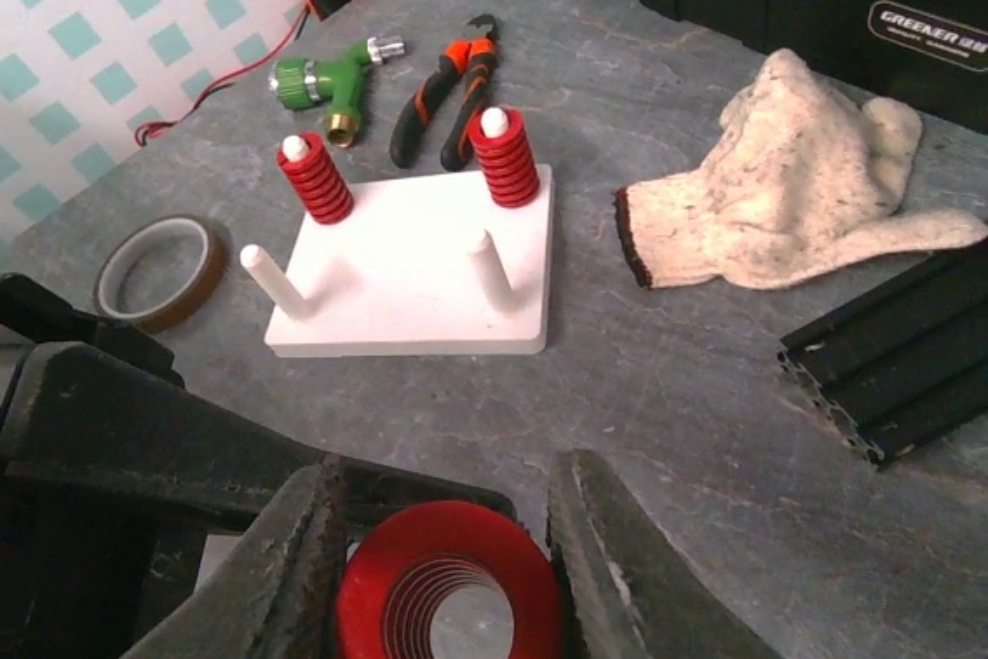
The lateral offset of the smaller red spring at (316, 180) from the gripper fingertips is 7 cm left.
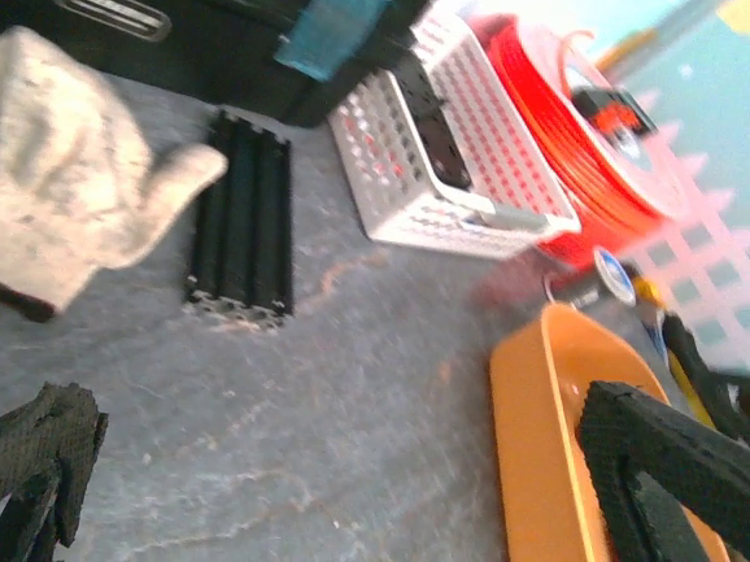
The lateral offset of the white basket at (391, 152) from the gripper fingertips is 3 cm right.
